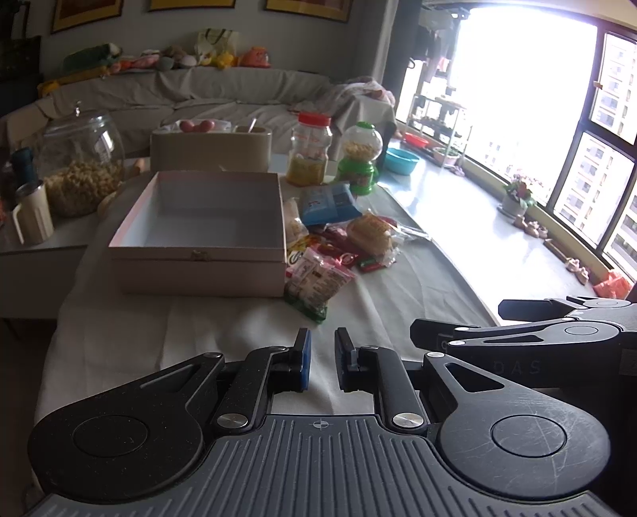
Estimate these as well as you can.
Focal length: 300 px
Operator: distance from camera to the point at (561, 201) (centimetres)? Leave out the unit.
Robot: 209.4
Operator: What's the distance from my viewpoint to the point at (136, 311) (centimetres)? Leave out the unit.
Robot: 28.4
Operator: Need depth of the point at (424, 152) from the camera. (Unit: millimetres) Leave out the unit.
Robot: 3440
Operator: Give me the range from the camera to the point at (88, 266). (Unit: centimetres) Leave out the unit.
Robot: 31.7
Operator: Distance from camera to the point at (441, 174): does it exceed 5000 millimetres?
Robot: No.
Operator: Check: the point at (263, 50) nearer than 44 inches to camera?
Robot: No.
